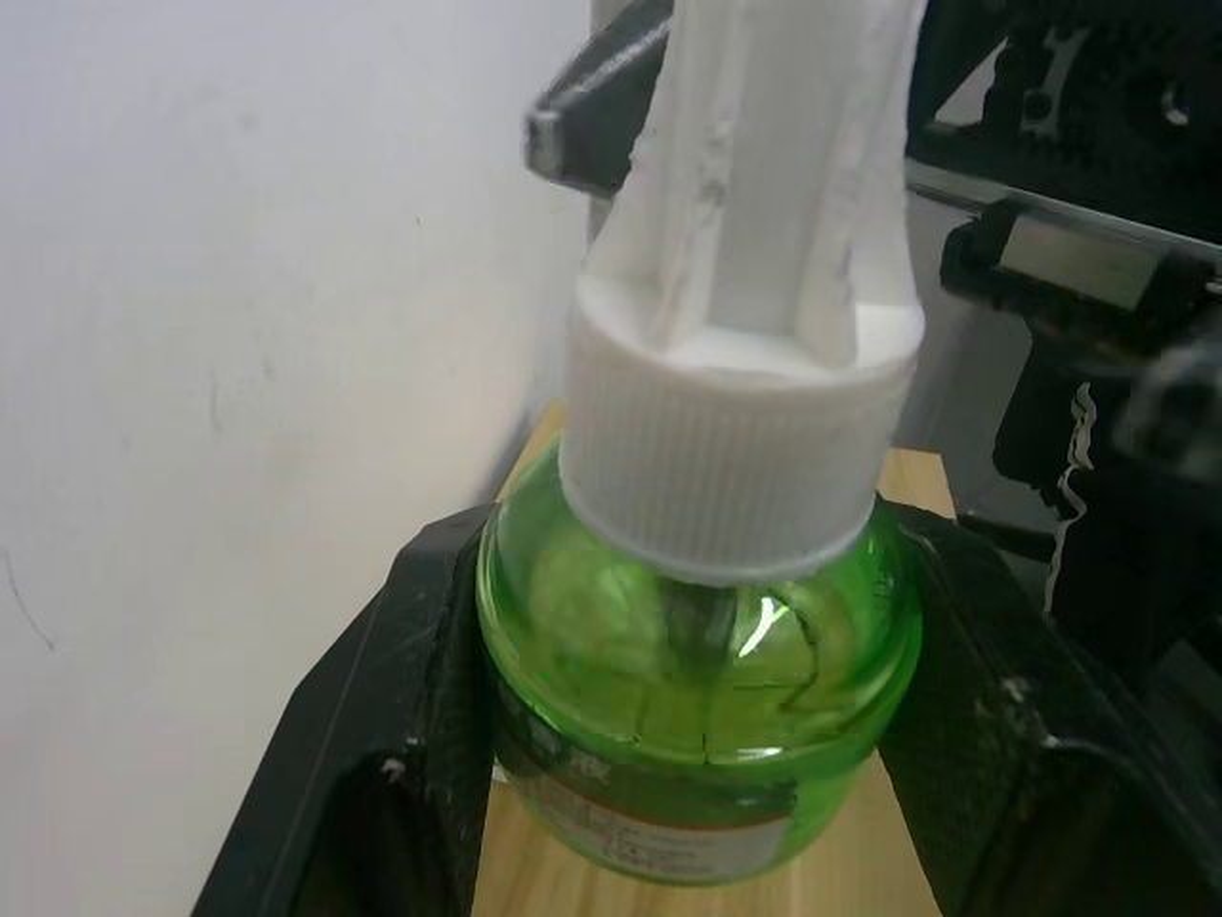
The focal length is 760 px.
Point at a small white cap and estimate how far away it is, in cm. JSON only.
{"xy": [745, 339], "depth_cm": 5.5}
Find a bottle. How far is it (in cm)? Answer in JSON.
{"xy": [701, 616], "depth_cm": 6.1}
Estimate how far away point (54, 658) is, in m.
0.182
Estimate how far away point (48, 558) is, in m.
0.177
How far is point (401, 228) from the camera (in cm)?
33.1
